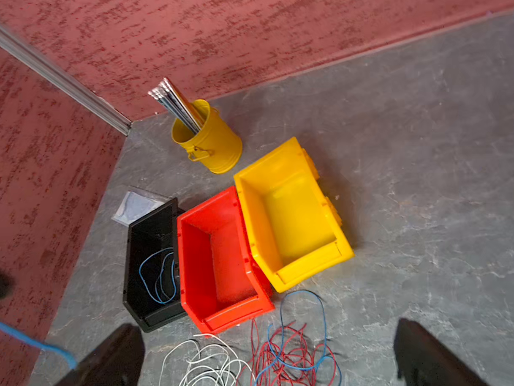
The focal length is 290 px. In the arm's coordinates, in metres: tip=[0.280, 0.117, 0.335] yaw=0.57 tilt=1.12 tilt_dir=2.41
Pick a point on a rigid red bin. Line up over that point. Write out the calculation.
Rigid red bin: pixel (225, 289)
Going straight down, the gripper lands at: (396, 370)
Gap right in the image ≈ -0.243 m
Gap up in the image ≈ 0.107 m
Image right, in the arm's axes = (cos(yaw), sin(yaw)) = (cos(0.57), sin(0.57)) = (0.842, 0.540)
Image up, in the arm's axes = (-sin(yaw), cos(yaw)) = (-0.540, 0.842)
Move = gap right × image right + gap up × image up = -0.243 × (0.842, 0.540) + 0.107 × (-0.540, 0.842) = (-0.262, -0.041) m
New position = tip + move = (0.280, 0.117) + (-0.262, -0.041) = (0.018, 0.076) m
Distance to move = √((-0.262)² + (-0.041)²) = 0.265 m
Lined up before the move (within 0.02 m)? 0.265 ≥ 0.02, so no
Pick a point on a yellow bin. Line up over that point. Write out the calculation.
Yellow bin: pixel (299, 243)
Going straight down, the gripper lands at: (396, 370)
Gap right in the image ≈ -0.108 m
Gap up in the image ≈ 0.158 m
Image right, in the arm's axes = (cos(yaw), sin(yaw)) = (cos(0.57), sin(0.57)) = (0.842, 0.540)
Image up, in the arm's axes = (-sin(yaw), cos(yaw)) = (-0.540, 0.842)
Move = gap right × image right + gap up × image up = -0.108 × (0.842, 0.540) + 0.158 × (-0.540, 0.842) = (-0.176, 0.075) m
New position = tip + move = (0.280, 0.117) + (-0.176, 0.075) = (0.104, 0.192) m
Distance to move = √((-0.176)² + 0.075²) = 0.191 m
Lined up before the move (within 0.02 m)? 0.191 ≥ 0.02, so no
